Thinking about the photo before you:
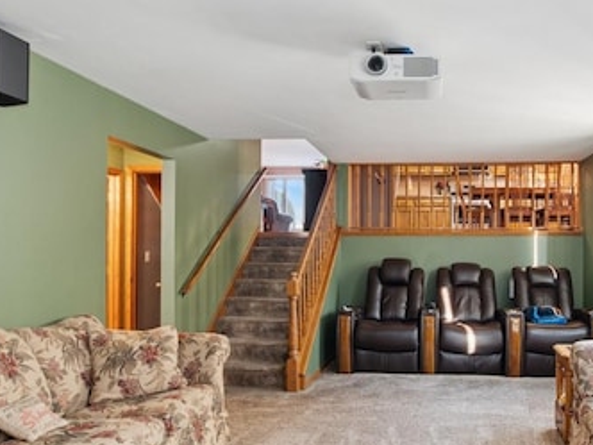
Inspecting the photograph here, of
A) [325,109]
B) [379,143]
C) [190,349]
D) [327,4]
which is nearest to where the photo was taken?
[327,4]

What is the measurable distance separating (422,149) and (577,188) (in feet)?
7.06

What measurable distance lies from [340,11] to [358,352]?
3.95 m

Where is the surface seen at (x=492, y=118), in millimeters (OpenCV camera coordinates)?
(1639, -871, 4244)

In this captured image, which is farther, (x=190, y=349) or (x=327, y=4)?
(x=190, y=349)

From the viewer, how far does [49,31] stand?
3.09 metres

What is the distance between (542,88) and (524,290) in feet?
9.78

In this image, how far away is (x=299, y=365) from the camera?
494 centimetres

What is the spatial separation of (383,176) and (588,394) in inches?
174

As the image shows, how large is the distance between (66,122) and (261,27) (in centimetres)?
156

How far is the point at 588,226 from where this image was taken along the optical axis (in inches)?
224

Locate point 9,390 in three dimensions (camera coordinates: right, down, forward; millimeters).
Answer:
(-1258, 767, 2717)

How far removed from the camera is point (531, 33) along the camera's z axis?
2582 millimetres

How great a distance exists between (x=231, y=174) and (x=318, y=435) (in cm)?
381

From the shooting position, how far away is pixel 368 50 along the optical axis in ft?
9.71

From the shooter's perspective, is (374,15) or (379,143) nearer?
(374,15)

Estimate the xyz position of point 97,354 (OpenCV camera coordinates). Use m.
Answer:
(-1.10, 0.76, 3.33)

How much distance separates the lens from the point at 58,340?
3.22 m

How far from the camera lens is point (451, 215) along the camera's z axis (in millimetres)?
6564

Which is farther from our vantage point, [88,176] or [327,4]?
[88,176]

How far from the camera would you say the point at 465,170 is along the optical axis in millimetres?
6658

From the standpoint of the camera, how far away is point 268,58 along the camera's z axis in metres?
3.23

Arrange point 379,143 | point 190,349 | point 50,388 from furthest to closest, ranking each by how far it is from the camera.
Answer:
1. point 379,143
2. point 190,349
3. point 50,388
